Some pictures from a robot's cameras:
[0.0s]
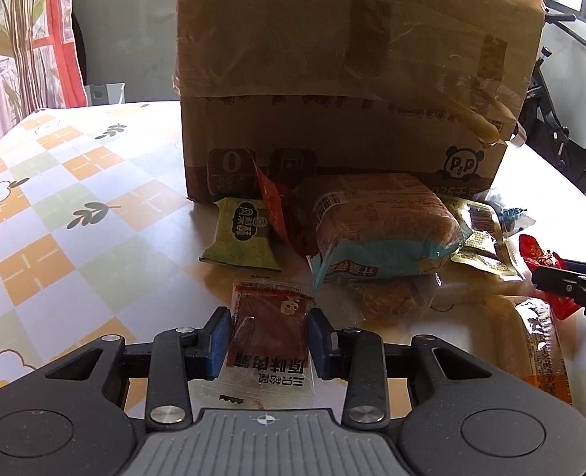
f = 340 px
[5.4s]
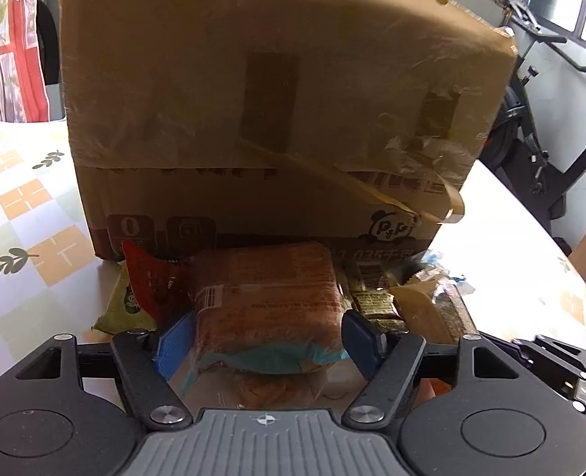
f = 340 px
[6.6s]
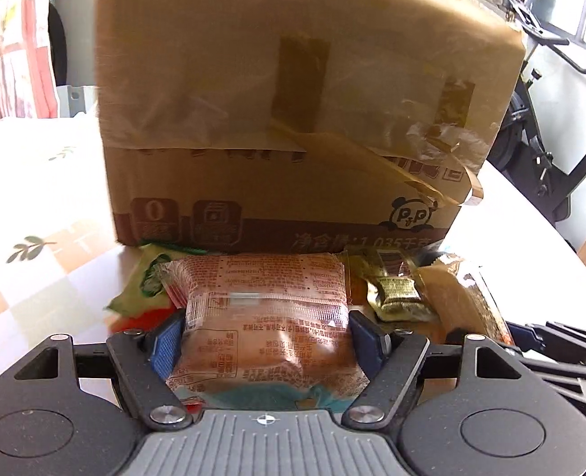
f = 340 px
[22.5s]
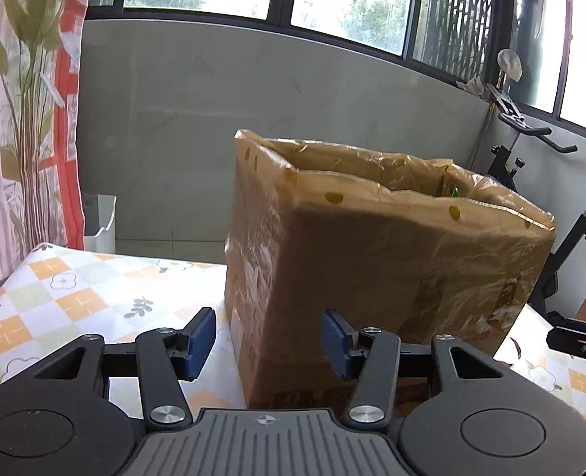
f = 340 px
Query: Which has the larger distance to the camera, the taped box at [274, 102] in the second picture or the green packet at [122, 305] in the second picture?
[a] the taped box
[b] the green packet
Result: b
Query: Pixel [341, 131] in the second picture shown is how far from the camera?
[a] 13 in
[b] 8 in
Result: b
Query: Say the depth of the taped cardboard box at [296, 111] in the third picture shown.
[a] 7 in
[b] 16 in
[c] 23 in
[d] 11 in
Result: a
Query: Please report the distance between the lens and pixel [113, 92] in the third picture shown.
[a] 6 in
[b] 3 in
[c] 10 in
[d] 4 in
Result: a
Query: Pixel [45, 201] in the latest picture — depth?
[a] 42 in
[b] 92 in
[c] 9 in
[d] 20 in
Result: d
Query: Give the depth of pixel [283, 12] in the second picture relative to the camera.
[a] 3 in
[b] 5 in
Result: b
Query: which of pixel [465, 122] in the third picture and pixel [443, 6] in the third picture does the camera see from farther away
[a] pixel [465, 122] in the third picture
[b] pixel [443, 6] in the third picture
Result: a
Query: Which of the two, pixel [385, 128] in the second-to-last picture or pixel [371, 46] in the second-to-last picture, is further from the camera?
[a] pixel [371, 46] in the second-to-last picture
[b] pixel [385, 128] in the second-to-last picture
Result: b
